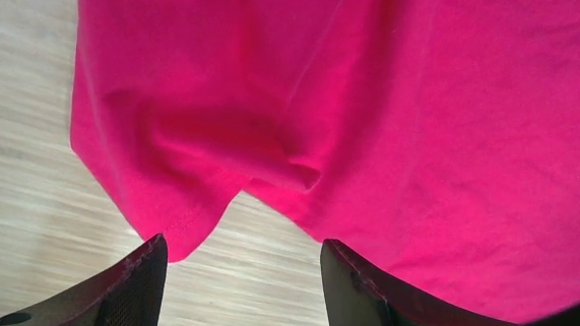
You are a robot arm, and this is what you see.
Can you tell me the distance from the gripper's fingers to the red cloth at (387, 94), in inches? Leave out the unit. 4.6
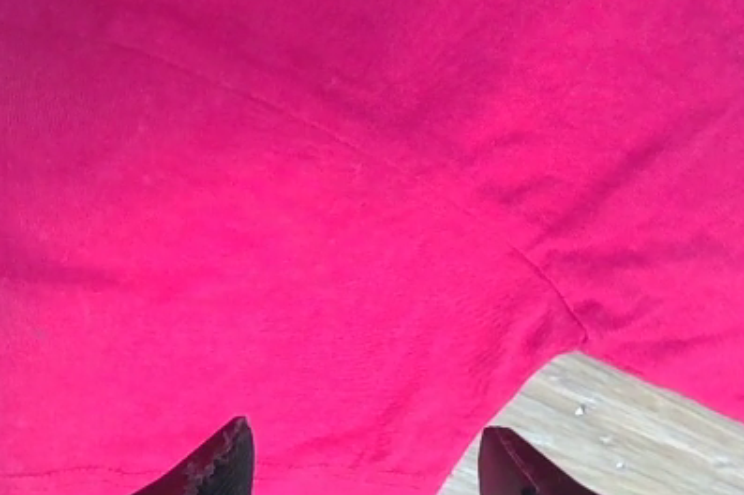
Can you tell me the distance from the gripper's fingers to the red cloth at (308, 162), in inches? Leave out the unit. 3.0
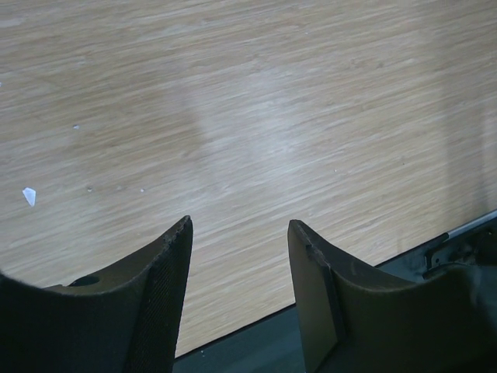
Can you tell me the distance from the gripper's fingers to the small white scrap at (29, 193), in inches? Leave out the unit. 8.4
